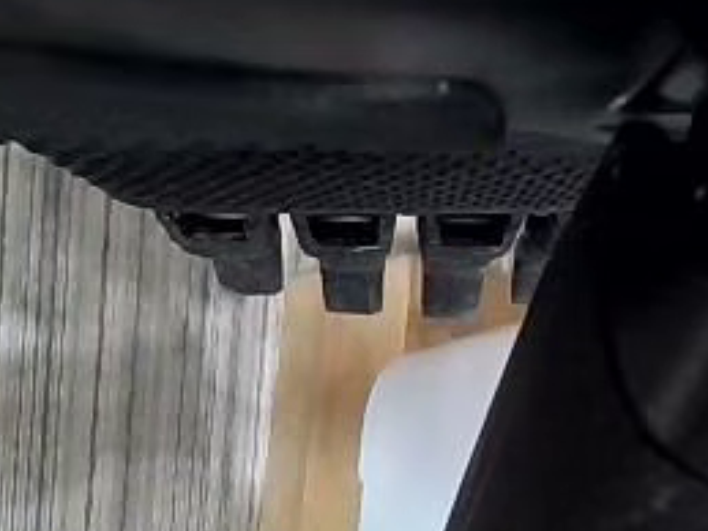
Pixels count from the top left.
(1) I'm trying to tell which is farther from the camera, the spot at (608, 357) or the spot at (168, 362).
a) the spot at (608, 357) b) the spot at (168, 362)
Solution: b
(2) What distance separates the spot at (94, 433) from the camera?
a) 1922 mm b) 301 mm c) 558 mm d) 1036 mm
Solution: c
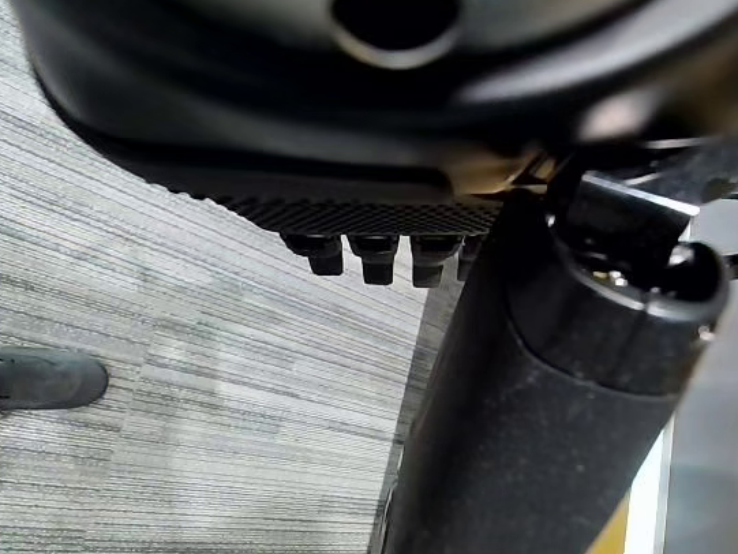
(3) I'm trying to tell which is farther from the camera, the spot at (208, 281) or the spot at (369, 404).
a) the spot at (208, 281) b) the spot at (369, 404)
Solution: b
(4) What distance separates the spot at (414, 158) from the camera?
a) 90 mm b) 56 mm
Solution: b
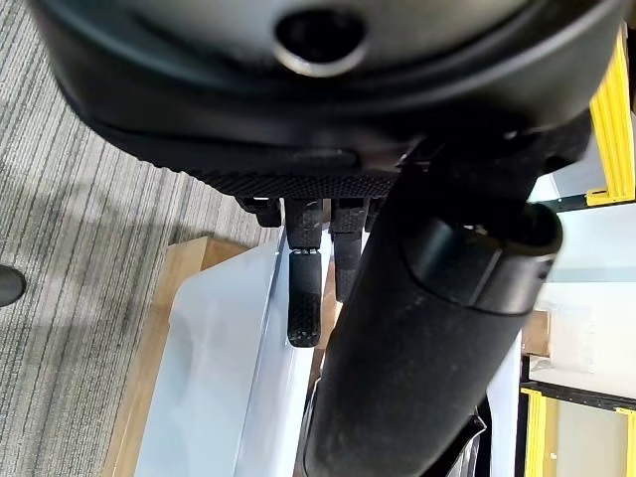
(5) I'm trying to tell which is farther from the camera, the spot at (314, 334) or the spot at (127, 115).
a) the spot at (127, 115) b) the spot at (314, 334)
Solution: b
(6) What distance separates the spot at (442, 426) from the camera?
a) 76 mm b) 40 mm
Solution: a
